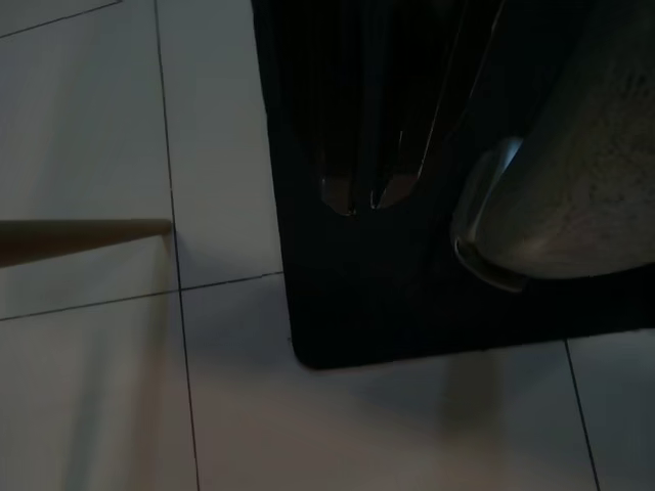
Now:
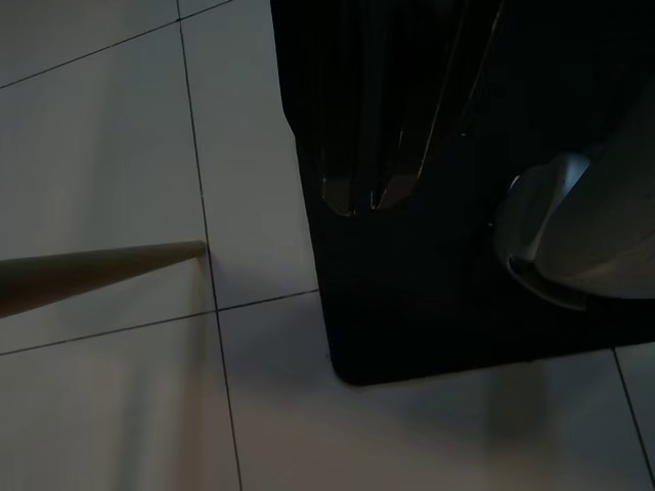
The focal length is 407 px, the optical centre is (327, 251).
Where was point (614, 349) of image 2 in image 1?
[566, 340]
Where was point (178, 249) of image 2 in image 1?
[141, 224]
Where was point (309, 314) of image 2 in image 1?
[273, 297]
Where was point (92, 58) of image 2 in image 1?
[62, 26]
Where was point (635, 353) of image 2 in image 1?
[584, 345]
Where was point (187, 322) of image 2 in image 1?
[149, 301]
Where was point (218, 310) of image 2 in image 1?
[181, 289]
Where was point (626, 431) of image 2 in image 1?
[572, 418]
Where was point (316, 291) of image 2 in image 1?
[281, 273]
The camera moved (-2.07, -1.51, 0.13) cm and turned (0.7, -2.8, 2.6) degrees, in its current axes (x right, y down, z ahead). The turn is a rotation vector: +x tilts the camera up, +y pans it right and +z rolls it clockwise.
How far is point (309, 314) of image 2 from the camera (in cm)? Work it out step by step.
Same point in image 1: (273, 297)
Lens distortion: small
With the camera's turn undone = (273, 297) rotated by (-0.7, 2.8, -2.6) degrees = (295, 304)
Parallax in x = 295 - 309 = -14 px
Pixels from centre = 295 - 327 = -32 px
Depth = (focal length × move right - pixels from centre × move ahead) / parallax = (407 × (-2.07) - (-32) × 0.13) / (-14) = (-842.49 - (-4.16)) / (-14) = -838.33 / (-14) = 59.9 cm
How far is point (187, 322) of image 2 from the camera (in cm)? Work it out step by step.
Same point in image 1: (149, 301)
Lens distortion: small
With the camera's turn undone = (149, 301) rotated by (-0.7, 2.8, -2.6) degrees = (174, 312)
Parallax in x = 174 - 187 = -13 px
Pixels from centre = 174 - 327 = -153 px
Depth = (focal length × move right - pixels from centre × move ahead) / parallax = (407 × (-2.07) - (-153) × 0.13) / (-13) = (-842.49 - (-19.89)) / (-13) = -822.6 / (-13) = 63.3 cm
